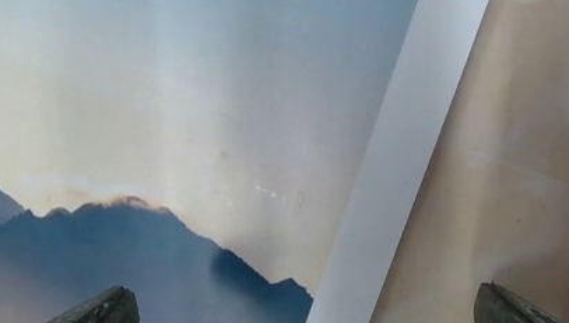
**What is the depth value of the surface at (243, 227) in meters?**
~0.169 m

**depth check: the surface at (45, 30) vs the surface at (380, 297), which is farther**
the surface at (45, 30)

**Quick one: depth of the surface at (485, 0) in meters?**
~0.141 m

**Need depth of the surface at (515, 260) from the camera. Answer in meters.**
~0.142 m

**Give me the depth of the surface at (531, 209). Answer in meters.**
~0.140 m

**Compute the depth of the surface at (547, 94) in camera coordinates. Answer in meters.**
~0.137 m

